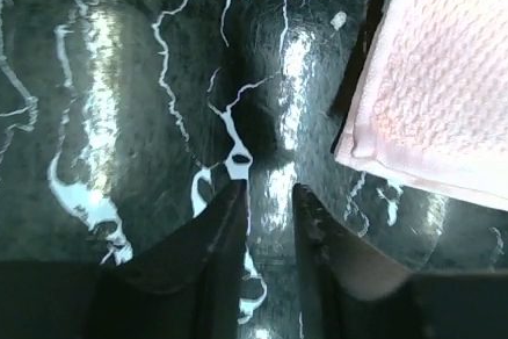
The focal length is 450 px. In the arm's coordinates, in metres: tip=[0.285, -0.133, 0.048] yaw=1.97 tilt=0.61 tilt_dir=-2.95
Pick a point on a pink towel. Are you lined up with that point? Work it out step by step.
Pink towel: at (499, 99)
Where the gripper would land if it went straight down: (258, 162)
Error right in the picture ≈ 0.096 m
Error up in the picture ≈ 0.026 m
Picture right, in the arm's axes = (cos(yaw), sin(yaw)) = (cos(1.97), sin(1.97)) = (-0.389, 0.921)
Picture up, in the arm's axes = (-sin(yaw), cos(yaw)) = (-0.921, -0.389)
Move = error right * picture right + error up * picture up = 0.096 * (-0.389, 0.921) + 0.026 * (-0.921, -0.389) = (-0.061, 0.078) m
Target = tip + move = (0.285, -0.133) + (-0.061, 0.078) = (0.224, -0.055) m
Length of the move = sqrt((-0.061)^2 + 0.078^2) = 0.099 m
Lined up (within 0.02 m)? 0.099 >= 0.02, so no
